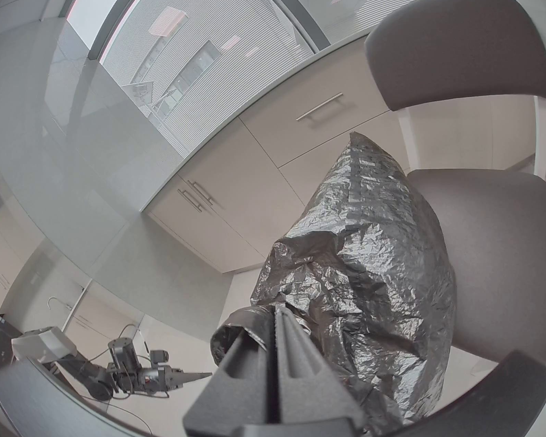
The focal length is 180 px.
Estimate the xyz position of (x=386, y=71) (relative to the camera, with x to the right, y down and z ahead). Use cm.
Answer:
(23.8, -30.8, 26.5)

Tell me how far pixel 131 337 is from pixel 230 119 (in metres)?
2.48

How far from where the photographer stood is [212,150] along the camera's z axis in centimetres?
60.3

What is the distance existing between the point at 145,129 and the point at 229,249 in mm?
1061

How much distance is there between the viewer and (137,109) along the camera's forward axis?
3.212ft

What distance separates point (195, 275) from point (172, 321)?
31.4cm

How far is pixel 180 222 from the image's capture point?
0.90 meters

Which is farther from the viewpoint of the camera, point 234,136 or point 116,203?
point 116,203

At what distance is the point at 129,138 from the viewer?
0.90 metres

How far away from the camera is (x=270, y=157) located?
59.6 cm

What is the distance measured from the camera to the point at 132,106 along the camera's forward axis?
955mm

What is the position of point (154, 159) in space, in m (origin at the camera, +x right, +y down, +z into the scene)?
(-0.815, -0.401, 1.041)

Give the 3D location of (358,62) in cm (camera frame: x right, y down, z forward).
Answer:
(23.1, -41.9, 35.2)

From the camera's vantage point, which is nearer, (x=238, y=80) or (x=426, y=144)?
(x=426, y=144)

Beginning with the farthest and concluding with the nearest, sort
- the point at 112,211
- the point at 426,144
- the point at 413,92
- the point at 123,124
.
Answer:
1. the point at 123,124
2. the point at 112,211
3. the point at 426,144
4. the point at 413,92

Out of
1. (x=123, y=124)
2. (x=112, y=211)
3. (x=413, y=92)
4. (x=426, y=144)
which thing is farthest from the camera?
(x=123, y=124)

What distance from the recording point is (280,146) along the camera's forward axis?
563 mm

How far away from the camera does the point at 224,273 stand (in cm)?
123.6

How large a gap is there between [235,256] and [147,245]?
51.2 cm

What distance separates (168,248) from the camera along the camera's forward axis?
0.95 meters

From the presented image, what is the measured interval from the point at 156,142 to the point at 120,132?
10.92 inches

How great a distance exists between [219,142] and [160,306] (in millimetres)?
862

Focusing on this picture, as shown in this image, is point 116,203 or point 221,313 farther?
point 221,313
